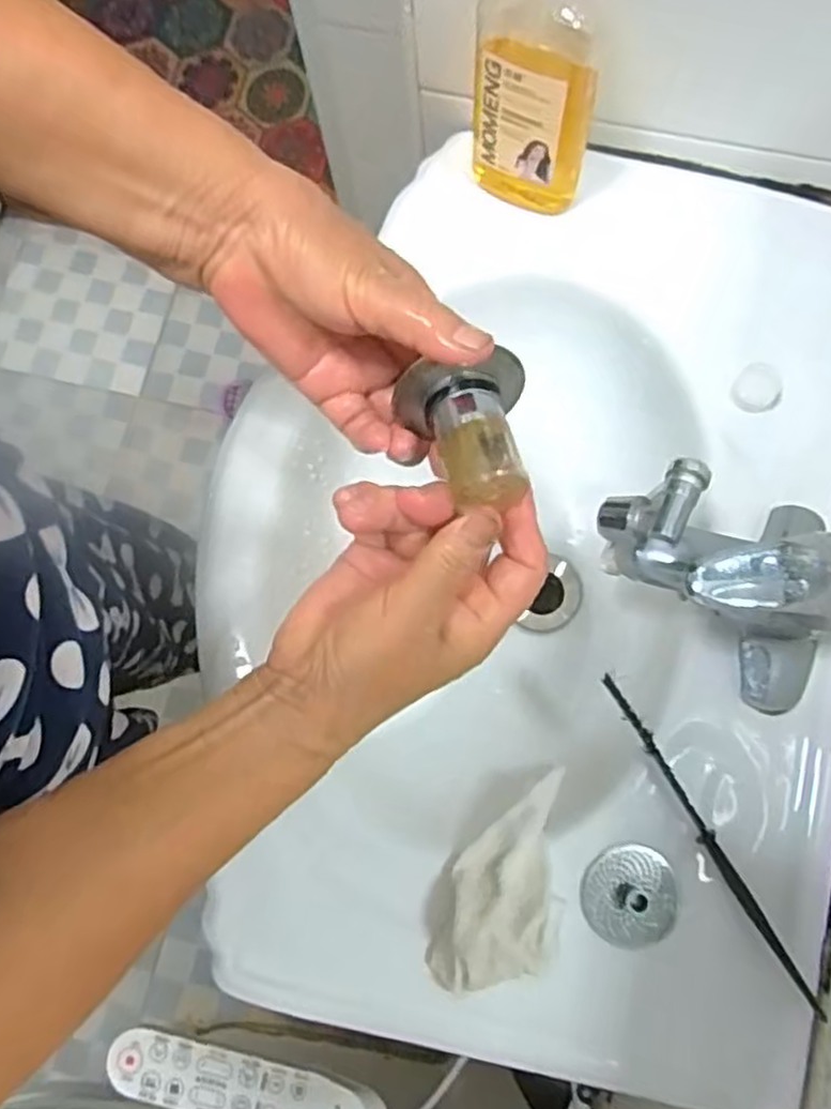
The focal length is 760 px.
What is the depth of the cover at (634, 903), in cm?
43.3
